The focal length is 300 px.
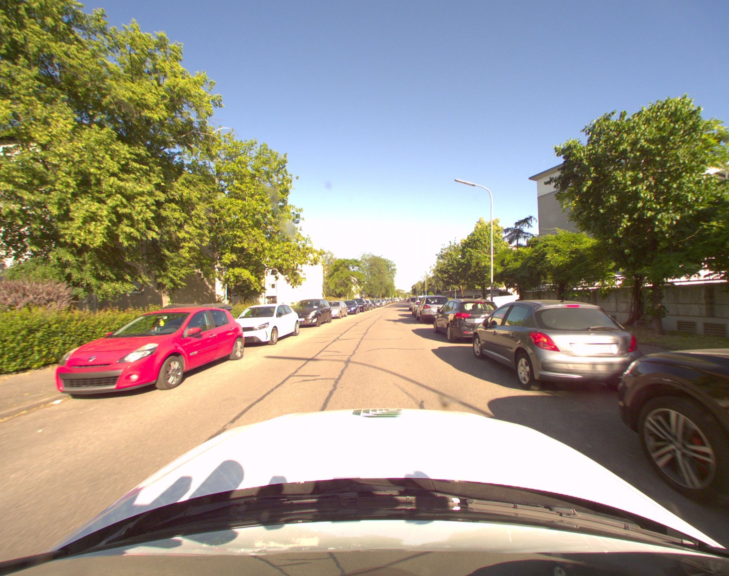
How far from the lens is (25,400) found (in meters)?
5.23

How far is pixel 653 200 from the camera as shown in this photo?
28.2 ft

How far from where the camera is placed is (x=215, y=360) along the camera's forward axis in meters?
7.38

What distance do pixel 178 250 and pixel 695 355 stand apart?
21.8 metres

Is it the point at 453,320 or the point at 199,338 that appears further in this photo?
the point at 453,320

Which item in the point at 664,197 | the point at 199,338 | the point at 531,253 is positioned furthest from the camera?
the point at 531,253

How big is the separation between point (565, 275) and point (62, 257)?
2267cm

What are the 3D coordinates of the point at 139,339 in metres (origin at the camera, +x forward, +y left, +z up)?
(5.76, 4.20, -0.97)

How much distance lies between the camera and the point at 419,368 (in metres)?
6.52

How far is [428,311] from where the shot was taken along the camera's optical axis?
55.2 ft

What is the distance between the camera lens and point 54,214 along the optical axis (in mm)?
11873

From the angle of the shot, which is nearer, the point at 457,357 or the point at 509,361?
the point at 509,361

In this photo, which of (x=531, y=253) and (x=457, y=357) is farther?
(x=531, y=253)

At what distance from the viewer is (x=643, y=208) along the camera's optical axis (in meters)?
8.85

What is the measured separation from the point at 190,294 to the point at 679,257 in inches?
1265

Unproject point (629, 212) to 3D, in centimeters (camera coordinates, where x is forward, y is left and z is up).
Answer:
(896, -806, 227)

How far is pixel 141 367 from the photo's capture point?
16.9ft

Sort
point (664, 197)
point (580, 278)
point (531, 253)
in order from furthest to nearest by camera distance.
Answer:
point (531, 253)
point (580, 278)
point (664, 197)

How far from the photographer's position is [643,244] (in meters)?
8.87

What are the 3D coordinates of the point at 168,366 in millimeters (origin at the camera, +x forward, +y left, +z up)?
(5514, 3532, -1395)

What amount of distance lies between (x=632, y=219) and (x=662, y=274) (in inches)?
71.4

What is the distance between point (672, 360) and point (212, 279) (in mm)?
28255

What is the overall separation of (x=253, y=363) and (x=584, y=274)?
14314mm
